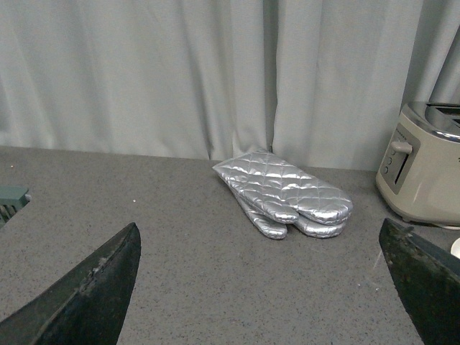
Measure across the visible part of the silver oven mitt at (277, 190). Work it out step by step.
True span ≈ 26.6 cm
Opposite edges: (223, 162), (340, 223)
Span in pixels = sqrt((340 - 223)^2 + (223 - 162)^2) = 132 px
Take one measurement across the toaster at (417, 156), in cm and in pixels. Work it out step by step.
True span ≈ 22.0 cm
Opposite edges: (417, 102), (417, 221)
Span in pixels = 221 - 102 = 119 px
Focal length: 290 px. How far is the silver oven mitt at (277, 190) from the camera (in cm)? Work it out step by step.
Distance from the camera = focal length * true span / span in pixels = 290 * 26.6 / 132 = 58.4 cm
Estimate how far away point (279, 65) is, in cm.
55.9
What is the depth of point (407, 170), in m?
0.495
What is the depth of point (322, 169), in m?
0.699
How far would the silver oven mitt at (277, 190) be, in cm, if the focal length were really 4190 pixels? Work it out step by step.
Distance from the camera = focal length * true span / span in pixels = 4190 * 26.6 / 132 = 844.3 cm
